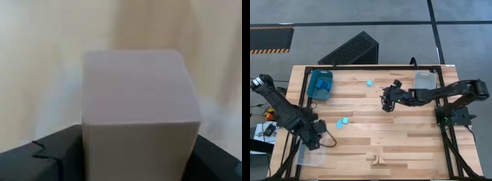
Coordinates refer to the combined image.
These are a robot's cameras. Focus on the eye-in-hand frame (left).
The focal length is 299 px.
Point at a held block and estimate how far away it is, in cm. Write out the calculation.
Position in the image: (140, 127)
Opposite edges: (83, 141), (194, 141)
Span in pixels = 194 − 83 = 111 px
Actual span ≈ 2.9 cm
Distance = focal length × actual span / span in pixels = 299 × 2.9 / 111 = 7.8 cm
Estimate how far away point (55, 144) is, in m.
0.081
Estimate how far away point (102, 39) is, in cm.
21.1
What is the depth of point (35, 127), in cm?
21.7
